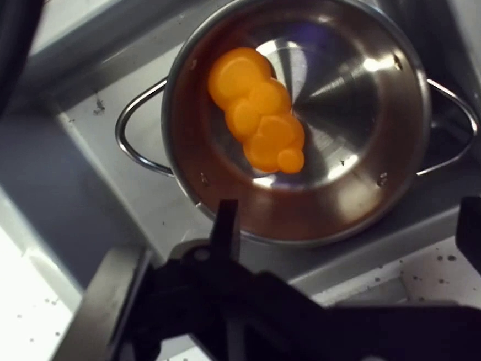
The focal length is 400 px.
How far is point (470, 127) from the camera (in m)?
0.193
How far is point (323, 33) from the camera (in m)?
0.187
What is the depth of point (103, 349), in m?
0.079
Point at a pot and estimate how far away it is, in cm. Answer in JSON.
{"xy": [314, 217], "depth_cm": 21.0}
